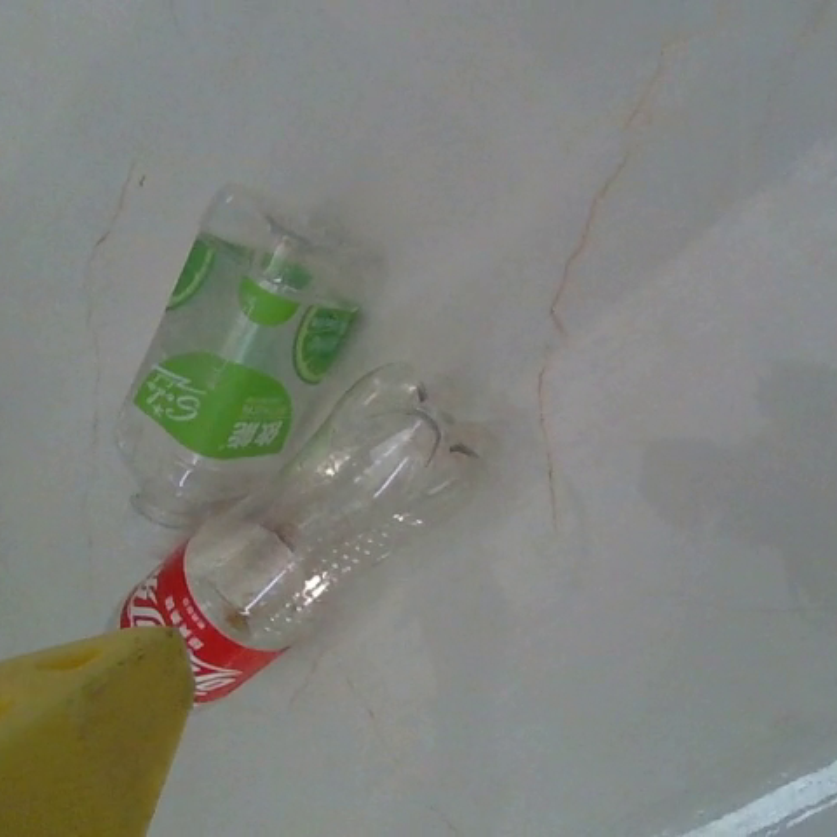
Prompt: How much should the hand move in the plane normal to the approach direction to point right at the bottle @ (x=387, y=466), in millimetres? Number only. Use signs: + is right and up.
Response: (-48, -50)

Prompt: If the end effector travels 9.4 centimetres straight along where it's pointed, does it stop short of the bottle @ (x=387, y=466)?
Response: yes

